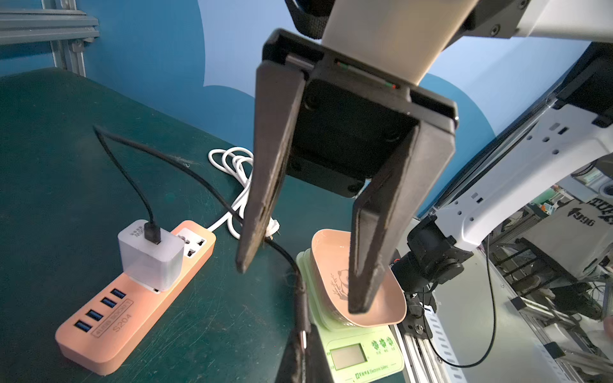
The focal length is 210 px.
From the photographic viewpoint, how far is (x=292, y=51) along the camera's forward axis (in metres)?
0.10

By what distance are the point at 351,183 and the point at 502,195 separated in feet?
0.94

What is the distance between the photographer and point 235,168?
0.42 m

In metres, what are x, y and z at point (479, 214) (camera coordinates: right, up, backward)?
(0.253, -0.008, -0.305)

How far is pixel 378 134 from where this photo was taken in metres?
0.10

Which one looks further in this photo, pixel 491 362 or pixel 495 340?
pixel 495 340

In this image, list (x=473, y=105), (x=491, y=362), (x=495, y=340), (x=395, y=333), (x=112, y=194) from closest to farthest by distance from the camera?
(x=112, y=194) < (x=395, y=333) < (x=491, y=362) < (x=495, y=340) < (x=473, y=105)

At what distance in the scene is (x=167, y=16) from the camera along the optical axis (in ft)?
1.33

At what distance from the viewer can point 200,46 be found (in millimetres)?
433

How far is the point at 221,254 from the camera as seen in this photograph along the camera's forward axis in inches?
11.89

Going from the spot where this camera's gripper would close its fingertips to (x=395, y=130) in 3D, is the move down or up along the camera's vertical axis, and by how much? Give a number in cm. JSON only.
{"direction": "up", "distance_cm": 8.4}

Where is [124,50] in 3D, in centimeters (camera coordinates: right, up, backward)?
(-35.9, 29.7, -43.3)

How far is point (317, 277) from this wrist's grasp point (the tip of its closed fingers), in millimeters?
186

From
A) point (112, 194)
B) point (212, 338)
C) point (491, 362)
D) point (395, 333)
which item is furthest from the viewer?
point (491, 362)

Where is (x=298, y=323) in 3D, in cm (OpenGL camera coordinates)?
(-0.1, -4.0, -8.0)

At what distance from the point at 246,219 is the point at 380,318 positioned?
0.947 feet

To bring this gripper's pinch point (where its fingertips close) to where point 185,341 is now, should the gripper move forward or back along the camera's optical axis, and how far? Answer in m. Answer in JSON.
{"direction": "forward", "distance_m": 0.124}

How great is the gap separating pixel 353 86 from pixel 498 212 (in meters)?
0.33

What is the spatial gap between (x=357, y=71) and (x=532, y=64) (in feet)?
2.17

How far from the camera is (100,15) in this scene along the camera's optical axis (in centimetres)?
40.3

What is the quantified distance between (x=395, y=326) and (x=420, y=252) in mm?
125

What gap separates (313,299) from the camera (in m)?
0.29

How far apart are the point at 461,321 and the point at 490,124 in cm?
46.3

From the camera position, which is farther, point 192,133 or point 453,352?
point 192,133

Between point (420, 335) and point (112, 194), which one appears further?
point (420, 335)

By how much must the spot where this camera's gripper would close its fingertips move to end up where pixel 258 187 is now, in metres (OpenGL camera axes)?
(-0.016, 0.057, 0.017)

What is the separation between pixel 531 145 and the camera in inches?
10.76
